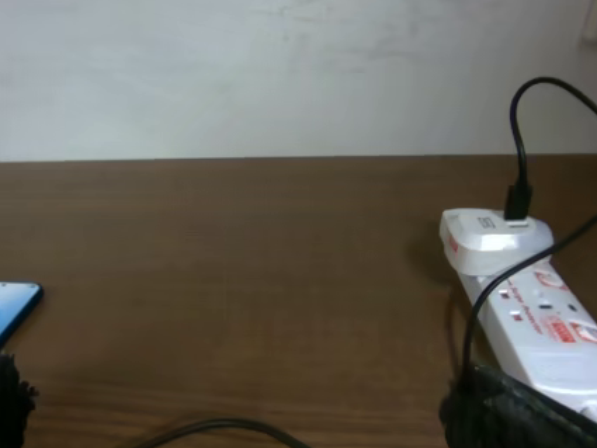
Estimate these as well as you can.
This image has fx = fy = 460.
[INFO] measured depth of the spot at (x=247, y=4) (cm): 52.6
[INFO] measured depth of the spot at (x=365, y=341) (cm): 33.9
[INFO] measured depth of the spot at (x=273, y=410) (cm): 28.5
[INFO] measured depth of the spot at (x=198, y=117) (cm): 59.3
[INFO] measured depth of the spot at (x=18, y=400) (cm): 8.7
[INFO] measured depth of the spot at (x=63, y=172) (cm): 58.6
